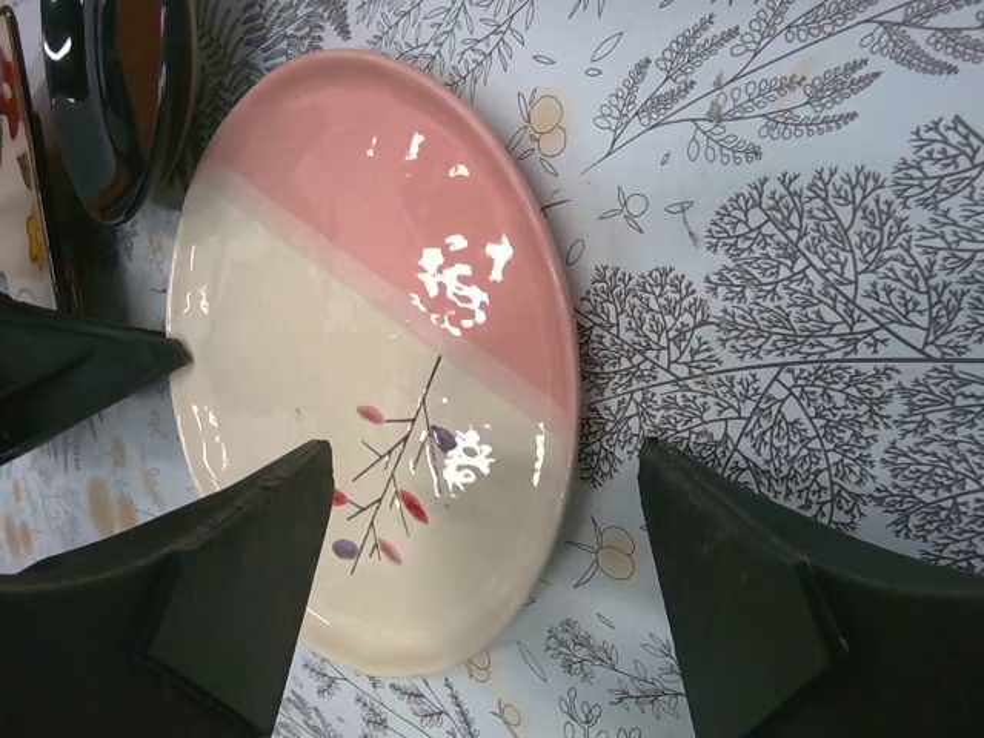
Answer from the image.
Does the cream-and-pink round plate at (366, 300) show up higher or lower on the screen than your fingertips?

Higher

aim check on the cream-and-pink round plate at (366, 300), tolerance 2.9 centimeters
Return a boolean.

False

